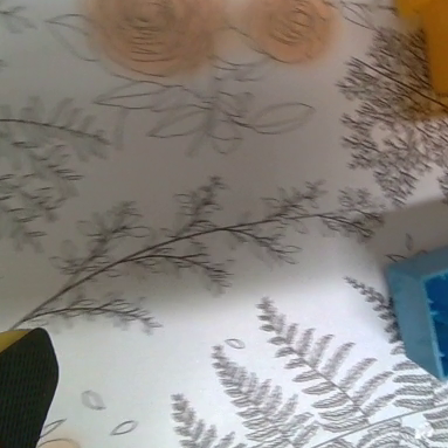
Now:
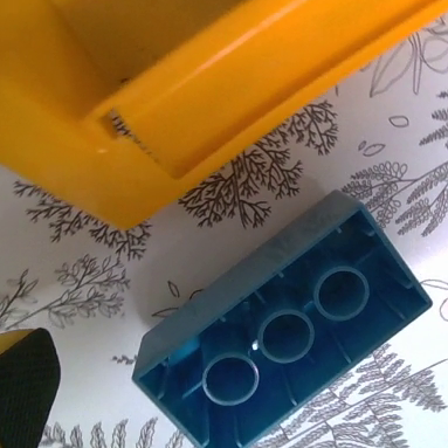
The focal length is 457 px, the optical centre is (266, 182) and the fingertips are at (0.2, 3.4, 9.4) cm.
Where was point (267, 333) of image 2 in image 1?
out of view
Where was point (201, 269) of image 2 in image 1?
[432, 235]
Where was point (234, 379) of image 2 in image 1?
out of view
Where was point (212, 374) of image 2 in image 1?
out of view
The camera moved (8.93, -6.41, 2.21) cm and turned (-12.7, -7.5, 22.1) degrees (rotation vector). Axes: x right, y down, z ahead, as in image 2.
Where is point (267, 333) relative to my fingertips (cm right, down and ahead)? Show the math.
In image 1: out of view, so can't triangulate
Depth by eye ≈ 10.8 cm
Right of the camera = (x − centre x) × depth ÷ focal length = (267 − 266) × 10.8 ÷ 457 = 0.0 cm
Down from the camera = (y − centre y) × depth ÷ focal length = (333 − 182) × 10.8 ÷ 457 = 3.6 cm
Offset = (right, down, depth) − fingertips = (0.0, 3.6, 10.8) − (0.2, 3.4, 9.4) = (-0.2, 0.2, 1.4) cm
If I closed now, would that point be between the fingertips? maybe
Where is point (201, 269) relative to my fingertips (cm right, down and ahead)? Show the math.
In image 1: (432, 235)
Lens distortion: small
With the camera's turn undone = (432, 235) rotated by (12.7, 7.5, -22.1) degrees = (494, 52)
Shift in x = 494 − 201 = 293 px
Pixels from centre = 494 − 266 = 228 px
Depth = (focal length × move right − pixels from centre × move ahead) ÷ shift = (457 × 8.93 − 228 × 2.21) ÷ 293 = (4081.01 − 503.88) ÷ 293 = 3577.13 ÷ 293 = 12.2 cm
Right of the camera = (x − centre x) × depth ÷ focal length = (201 − 266) × 12.2 ÷ 457 = -1.7 cm
Down from the camera = (y − centre y) × depth ÷ focal length = (269 − 182) × 12.2 ÷ 457 = 2.3 cm
Offset = (right, down, depth) − fingertips = (-1.7, 2.3, 12.2) − (0.2, 3.4, 9.4) = (-1.9, -1.1, 2.8) cm
If I closed now, would that point be between the fingertips? no
